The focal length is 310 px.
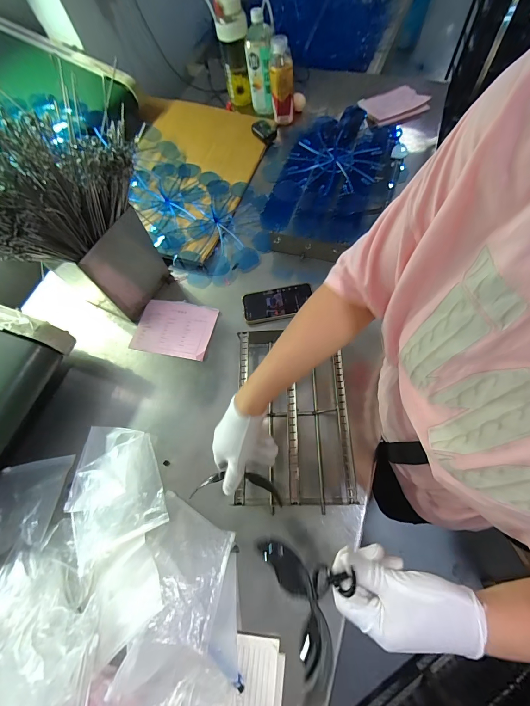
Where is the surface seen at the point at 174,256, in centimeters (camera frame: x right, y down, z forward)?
(-22.0, -23.8, 76.7)

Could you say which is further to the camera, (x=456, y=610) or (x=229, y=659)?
(x=229, y=659)

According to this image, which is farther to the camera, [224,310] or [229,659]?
[224,310]

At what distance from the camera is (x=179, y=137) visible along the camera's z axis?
0.880m

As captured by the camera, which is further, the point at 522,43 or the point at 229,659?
the point at 522,43

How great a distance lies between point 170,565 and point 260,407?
29.3 centimetres

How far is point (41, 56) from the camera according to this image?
905 millimetres

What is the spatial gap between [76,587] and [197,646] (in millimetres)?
201

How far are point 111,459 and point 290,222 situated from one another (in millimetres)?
585

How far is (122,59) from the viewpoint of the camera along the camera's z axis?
3.256ft

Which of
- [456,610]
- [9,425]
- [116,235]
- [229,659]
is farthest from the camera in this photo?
[116,235]

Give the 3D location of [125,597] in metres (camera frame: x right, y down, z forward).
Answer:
(-0.198, 0.348, 0.454)

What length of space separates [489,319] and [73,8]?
4.300ft

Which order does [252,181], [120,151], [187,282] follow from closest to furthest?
[120,151] < [187,282] < [252,181]

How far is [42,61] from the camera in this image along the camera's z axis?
915mm

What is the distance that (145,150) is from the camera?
2.877ft

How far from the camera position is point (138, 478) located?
53.7cm

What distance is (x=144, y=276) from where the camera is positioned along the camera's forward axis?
0.733 meters

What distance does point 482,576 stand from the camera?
1072 mm

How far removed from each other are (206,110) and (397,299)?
938 mm

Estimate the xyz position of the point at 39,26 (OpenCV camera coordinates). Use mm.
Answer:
(-638, -931, 909)

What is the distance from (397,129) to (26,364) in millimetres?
1114

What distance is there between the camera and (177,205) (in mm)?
820
